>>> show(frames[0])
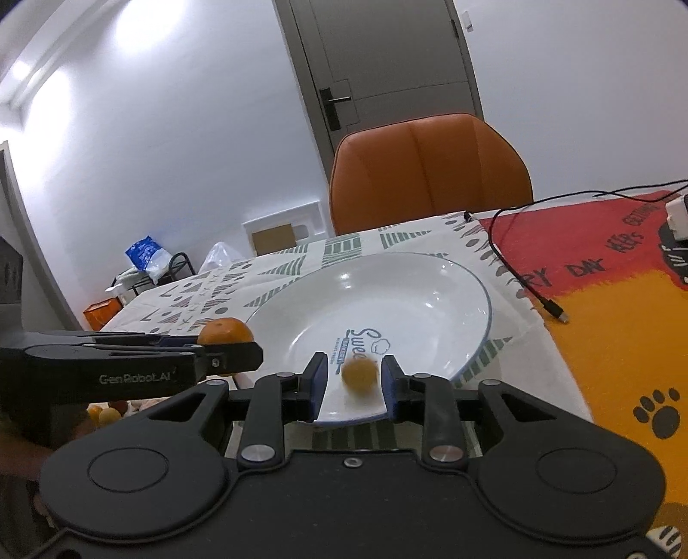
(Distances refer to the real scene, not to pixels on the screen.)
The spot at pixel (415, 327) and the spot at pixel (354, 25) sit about 1661 mm from each other.
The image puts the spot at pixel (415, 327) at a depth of 264 mm.
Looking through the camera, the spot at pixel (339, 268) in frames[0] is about 333 mm away.
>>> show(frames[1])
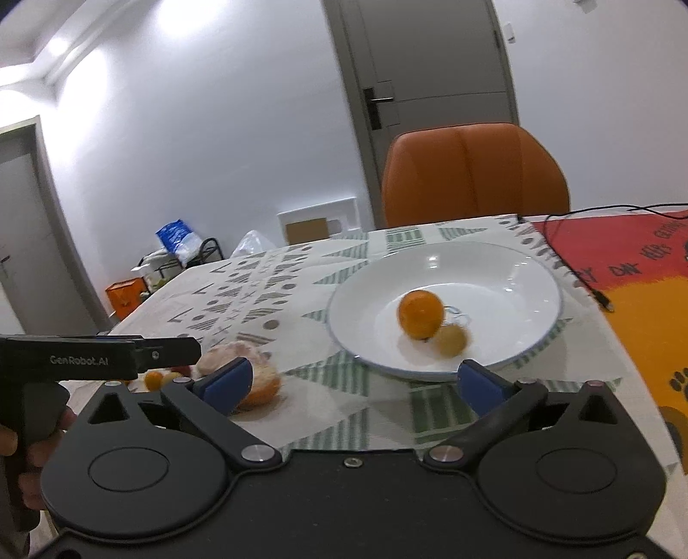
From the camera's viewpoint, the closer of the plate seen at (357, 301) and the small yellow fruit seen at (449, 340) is the small yellow fruit.
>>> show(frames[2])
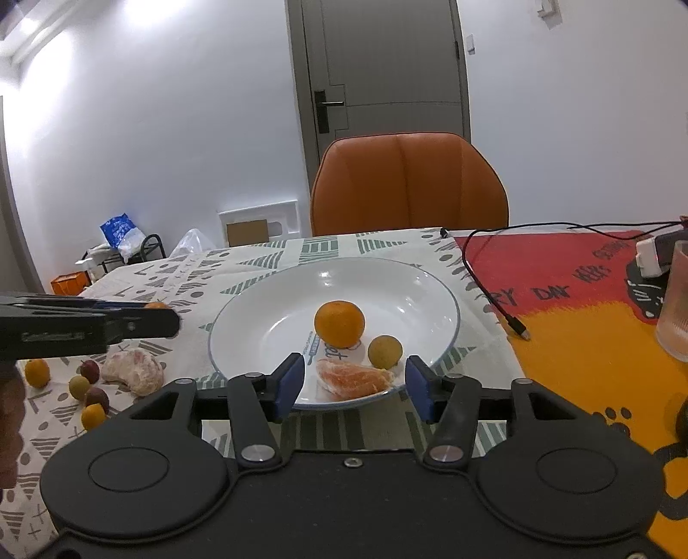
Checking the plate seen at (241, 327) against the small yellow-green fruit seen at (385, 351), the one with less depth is the small yellow-green fruit.
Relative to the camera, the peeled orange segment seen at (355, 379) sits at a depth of 190 mm.
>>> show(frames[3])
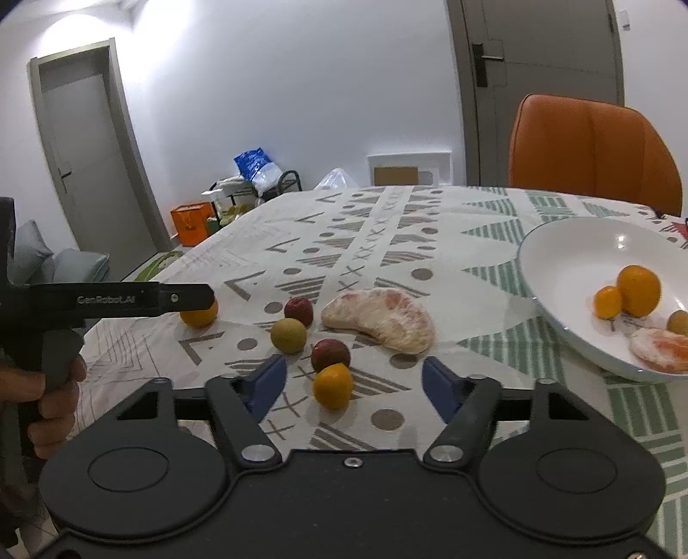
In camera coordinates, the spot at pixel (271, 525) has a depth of 38 mm.
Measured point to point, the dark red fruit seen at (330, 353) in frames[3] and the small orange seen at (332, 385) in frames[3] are 27 mm apart.
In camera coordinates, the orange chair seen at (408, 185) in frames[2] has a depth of 766 mm.
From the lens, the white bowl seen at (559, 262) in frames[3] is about 239 mm away.
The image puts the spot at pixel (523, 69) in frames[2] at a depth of 847 mm.
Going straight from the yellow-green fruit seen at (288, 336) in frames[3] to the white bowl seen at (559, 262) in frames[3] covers 234 mm.
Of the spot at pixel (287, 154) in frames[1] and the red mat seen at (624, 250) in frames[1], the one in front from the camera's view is the red mat seen at (624, 250) in frames[1].
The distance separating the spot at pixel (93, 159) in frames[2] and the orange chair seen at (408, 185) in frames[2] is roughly 2082 mm.
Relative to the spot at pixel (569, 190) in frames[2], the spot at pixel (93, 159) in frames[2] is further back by 684 mm.
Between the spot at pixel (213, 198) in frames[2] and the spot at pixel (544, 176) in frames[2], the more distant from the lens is the spot at pixel (213, 198) in frames[2].
